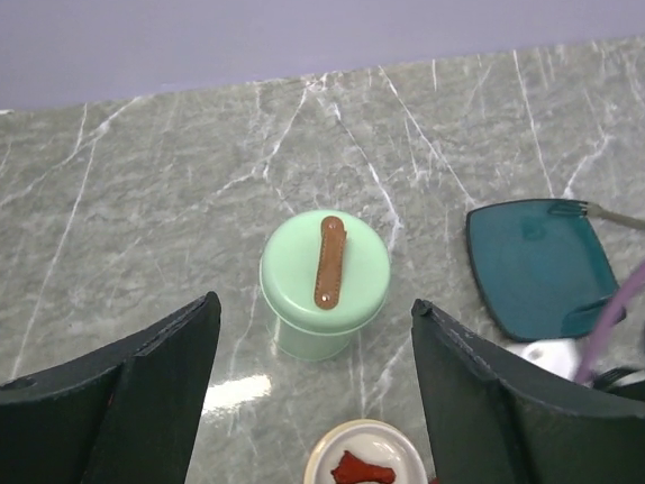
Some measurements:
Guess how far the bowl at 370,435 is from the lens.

around 42.9 centimeters

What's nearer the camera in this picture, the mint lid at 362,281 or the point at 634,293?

the mint lid at 362,281

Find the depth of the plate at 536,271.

around 54.2 centimeters

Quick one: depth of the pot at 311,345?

around 40.5 centimeters

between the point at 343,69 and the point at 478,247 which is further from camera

the point at 343,69

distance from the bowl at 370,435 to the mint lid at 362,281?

around 17.8 centimeters

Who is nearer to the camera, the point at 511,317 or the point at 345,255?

the point at 345,255

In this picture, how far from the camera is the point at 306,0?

around 55.1 centimeters

